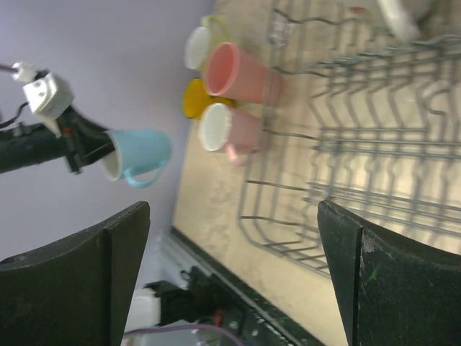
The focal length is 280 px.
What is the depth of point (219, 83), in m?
0.510
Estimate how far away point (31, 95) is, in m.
0.343
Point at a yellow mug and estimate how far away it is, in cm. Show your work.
Location: (207, 36)
Endpoints: (185, 64), (222, 22)
Span in pixels = sqrt((222 - 185)**2 + (64 - 22)**2) = 56 px
True span ~ 12.0 cm
Distance from the camera = focal length * true span / span in pixels = 280 * 12.0 / 56 = 60.0 cm
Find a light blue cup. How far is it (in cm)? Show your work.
Location: (142, 151)
Endpoints: (111, 153), (167, 162)
Span in pixels = sqrt((167 - 111)**2 + (162 - 153)**2) = 57 px
True span ~ 9.5 cm
Distance from the camera = focal length * true span / span in pixels = 280 * 9.5 / 57 = 46.7 cm
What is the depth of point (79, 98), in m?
0.630
